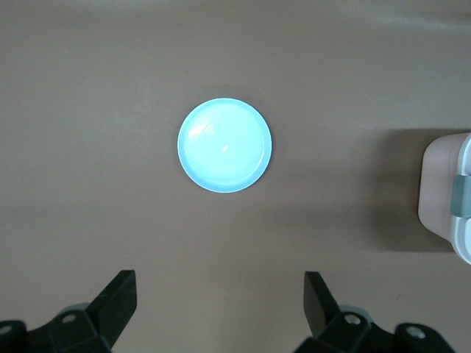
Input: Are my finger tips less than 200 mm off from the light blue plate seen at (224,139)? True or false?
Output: false
